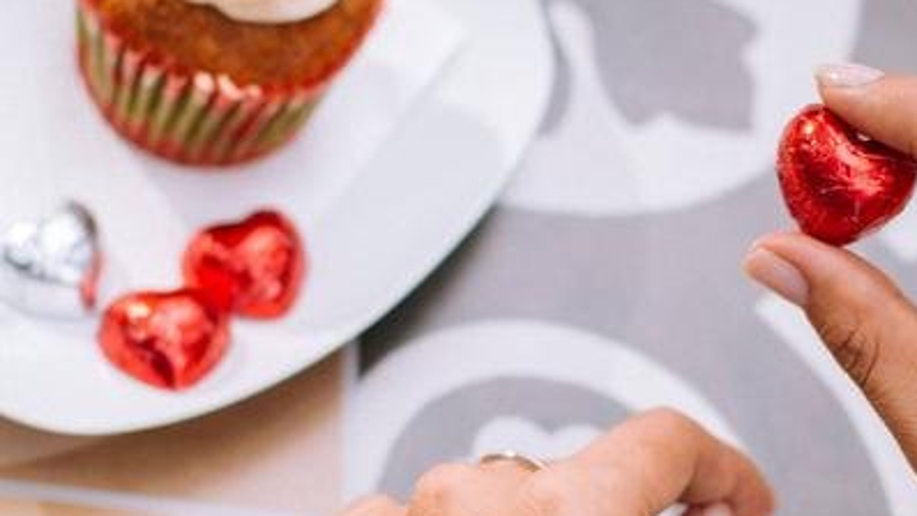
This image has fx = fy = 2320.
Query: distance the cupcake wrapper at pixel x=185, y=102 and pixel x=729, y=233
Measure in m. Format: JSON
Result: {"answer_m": 0.157}
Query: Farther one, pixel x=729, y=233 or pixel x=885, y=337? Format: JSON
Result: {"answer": "pixel x=729, y=233"}
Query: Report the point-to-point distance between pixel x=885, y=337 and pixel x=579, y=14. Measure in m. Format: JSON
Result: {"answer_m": 0.197}
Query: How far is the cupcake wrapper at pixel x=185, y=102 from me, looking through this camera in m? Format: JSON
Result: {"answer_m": 0.586}
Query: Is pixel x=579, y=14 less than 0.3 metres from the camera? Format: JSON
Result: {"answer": false}
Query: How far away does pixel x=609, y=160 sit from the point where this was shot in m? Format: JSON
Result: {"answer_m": 0.655}
